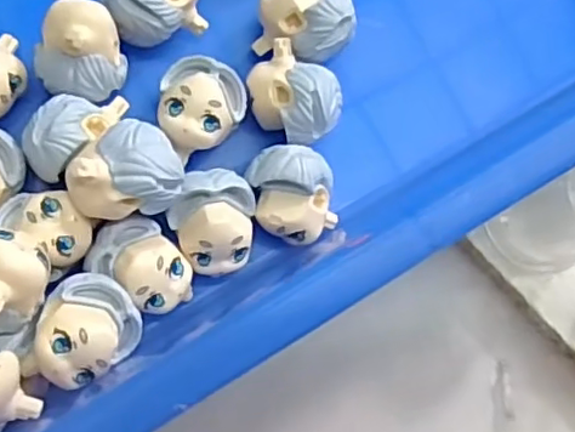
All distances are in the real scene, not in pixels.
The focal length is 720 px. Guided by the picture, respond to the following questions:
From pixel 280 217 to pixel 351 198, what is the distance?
0.101 ft

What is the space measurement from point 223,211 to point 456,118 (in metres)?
0.087

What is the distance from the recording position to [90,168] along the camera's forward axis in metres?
0.168

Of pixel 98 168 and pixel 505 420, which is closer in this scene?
pixel 98 168

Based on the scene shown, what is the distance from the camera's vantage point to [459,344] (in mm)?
225

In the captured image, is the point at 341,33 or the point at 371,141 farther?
the point at 371,141

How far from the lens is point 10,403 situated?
154 mm

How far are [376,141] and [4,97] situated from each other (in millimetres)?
109

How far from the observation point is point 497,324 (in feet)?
0.747

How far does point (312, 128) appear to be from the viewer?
19.8 centimetres

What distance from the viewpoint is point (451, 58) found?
232 millimetres

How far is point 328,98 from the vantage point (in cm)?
20.0

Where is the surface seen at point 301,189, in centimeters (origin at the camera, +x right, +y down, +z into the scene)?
(0.4, -0.7, 19.4)

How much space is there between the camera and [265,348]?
15.1 centimetres

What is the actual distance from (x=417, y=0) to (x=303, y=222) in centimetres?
8.6

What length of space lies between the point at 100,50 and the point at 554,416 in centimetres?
17.6

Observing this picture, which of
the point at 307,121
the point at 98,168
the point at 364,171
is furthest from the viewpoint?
the point at 364,171

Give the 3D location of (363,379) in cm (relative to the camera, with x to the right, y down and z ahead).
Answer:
(2.3, 4.9, 21.6)

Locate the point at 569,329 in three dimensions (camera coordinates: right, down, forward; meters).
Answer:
(0.086, 0.035, 0.222)

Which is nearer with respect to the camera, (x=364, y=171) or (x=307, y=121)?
(x=307, y=121)

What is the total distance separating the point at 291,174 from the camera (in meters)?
0.192

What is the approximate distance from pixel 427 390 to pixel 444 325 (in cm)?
2.0

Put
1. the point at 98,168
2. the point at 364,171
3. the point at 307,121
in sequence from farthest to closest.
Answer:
the point at 364,171 > the point at 307,121 > the point at 98,168
